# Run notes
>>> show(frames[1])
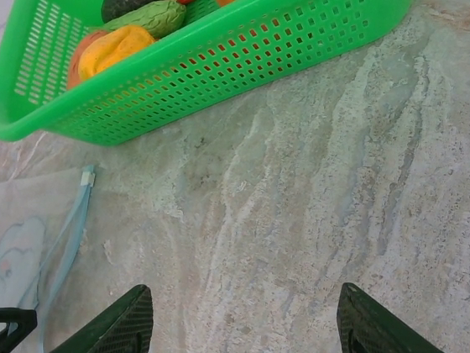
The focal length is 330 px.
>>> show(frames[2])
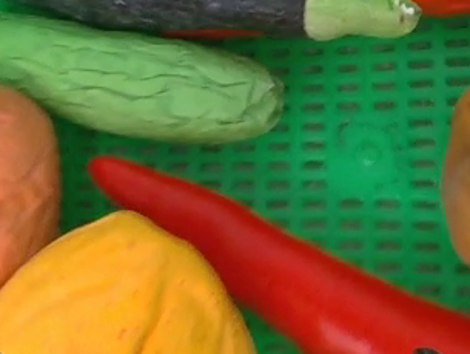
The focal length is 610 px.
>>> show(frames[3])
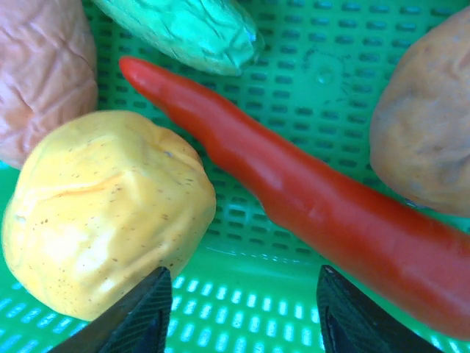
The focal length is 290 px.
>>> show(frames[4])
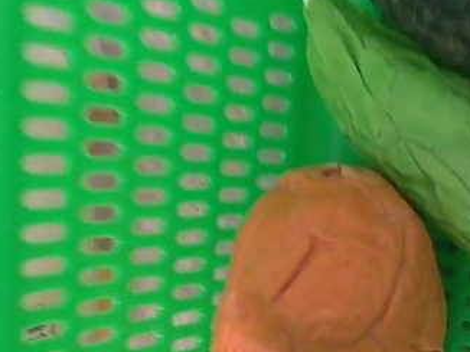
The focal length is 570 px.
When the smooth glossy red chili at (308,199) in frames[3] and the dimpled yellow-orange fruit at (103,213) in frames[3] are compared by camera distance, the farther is the smooth glossy red chili.
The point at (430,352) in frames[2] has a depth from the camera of 9.1 cm.
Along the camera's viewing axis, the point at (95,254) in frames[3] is 8.3 cm out.
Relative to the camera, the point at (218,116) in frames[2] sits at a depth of 17.8 cm.
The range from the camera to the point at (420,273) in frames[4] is 11.2 cm.
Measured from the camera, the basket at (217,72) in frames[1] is 23.2 cm away.
